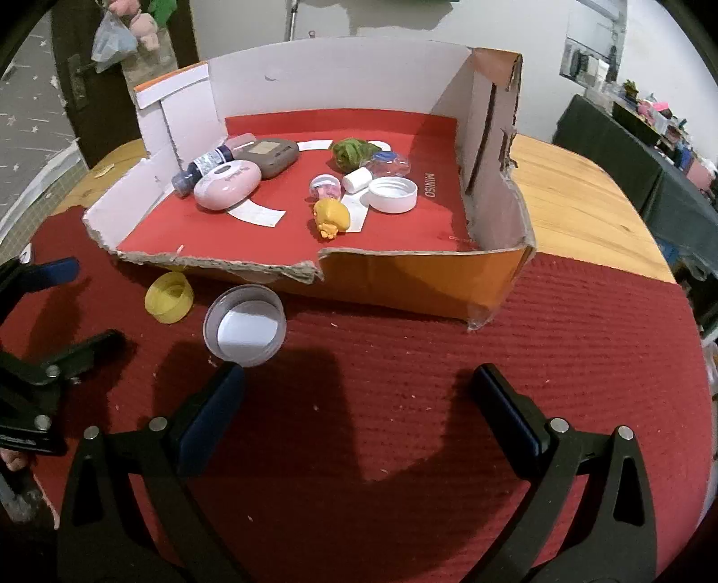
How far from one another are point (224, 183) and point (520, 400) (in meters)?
0.205

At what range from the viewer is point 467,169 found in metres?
0.197

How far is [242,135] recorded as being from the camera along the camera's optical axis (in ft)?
0.763

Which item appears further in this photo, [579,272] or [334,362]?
[579,272]

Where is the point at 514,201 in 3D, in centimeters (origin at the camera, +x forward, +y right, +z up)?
(10.4, 6.9, 3.7)

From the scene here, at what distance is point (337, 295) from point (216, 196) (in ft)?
0.389

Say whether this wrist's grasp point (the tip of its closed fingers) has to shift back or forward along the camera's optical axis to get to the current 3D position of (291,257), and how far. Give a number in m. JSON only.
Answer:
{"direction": "forward", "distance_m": 0.021}

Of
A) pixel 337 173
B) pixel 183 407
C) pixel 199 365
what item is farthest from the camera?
pixel 337 173

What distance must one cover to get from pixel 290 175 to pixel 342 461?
0.205 m

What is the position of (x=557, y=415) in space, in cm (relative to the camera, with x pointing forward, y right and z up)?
(9.6, 9.6, -6.2)

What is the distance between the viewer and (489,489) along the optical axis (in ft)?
0.266

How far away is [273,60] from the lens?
0.201 meters

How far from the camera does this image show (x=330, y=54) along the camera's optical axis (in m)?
0.193

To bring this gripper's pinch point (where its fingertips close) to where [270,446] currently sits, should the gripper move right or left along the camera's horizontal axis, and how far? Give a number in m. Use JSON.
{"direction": "left", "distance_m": 0.036}

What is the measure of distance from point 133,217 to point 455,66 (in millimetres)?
312

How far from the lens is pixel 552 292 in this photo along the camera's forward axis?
0.138 metres

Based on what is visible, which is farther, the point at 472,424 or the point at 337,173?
the point at 337,173

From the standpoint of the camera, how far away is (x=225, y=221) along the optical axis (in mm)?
174

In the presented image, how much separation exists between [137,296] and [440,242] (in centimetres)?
19.5

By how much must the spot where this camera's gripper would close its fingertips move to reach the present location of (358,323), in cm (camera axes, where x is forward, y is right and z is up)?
(0.2, 0.0, 1.9)

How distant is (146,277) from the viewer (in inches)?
5.99

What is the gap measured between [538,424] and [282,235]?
159 millimetres

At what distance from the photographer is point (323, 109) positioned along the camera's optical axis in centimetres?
23.8

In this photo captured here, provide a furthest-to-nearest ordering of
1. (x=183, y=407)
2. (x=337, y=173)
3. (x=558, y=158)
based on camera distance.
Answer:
(x=558, y=158)
(x=337, y=173)
(x=183, y=407)

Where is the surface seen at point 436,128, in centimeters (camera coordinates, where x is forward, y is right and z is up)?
(22.9, 7.7, 15.3)

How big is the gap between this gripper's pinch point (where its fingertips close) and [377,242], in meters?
0.066

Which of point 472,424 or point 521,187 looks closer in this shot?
point 472,424
